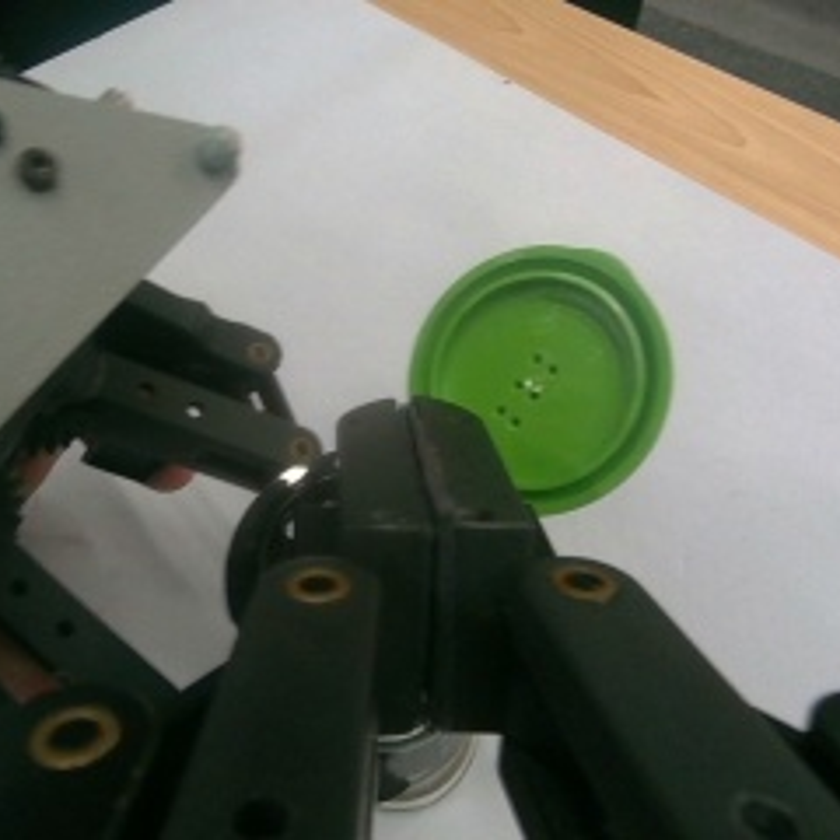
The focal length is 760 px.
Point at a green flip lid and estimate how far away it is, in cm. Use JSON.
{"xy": [547, 376], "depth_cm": 12.1}
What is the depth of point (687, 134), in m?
0.35
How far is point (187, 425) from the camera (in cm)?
13.9
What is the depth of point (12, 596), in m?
0.10
